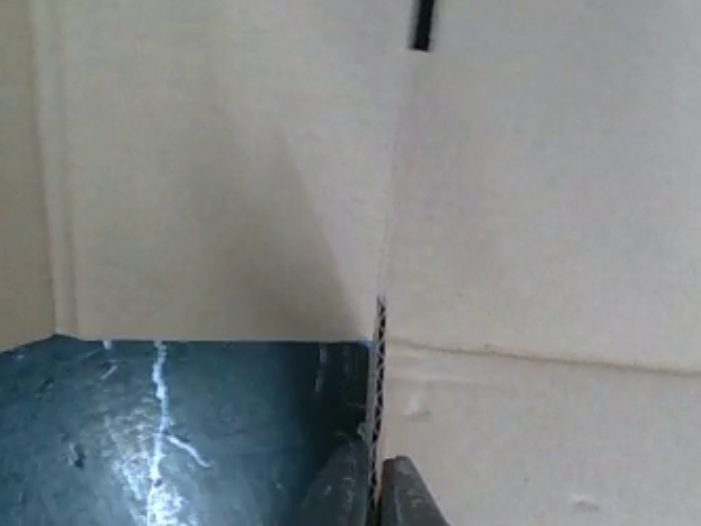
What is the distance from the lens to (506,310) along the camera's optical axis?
0.169m

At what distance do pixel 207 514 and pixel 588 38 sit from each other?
0.407ft

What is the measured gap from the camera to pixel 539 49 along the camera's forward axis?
0.526ft

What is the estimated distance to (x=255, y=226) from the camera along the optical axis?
0.167 meters

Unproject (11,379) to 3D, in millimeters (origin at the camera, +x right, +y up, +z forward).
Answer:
(-72, -25, 175)

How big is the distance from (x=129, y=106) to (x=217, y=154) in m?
0.019

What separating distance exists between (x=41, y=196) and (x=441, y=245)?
0.079 metres

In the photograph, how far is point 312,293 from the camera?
6.73 inches

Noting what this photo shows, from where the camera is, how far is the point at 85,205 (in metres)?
0.166

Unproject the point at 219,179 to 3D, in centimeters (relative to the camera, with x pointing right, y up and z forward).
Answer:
(-2.5, 1.6, 16.5)

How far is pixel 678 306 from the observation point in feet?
0.552

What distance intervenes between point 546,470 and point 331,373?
51mm

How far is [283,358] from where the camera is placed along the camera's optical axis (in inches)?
6.99

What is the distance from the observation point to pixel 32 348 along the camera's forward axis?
0.177m

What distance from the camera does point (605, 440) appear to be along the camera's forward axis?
0.565ft

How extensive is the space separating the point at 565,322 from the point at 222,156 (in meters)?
0.077

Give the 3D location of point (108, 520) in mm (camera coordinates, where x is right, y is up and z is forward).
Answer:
(-52, -55, 173)
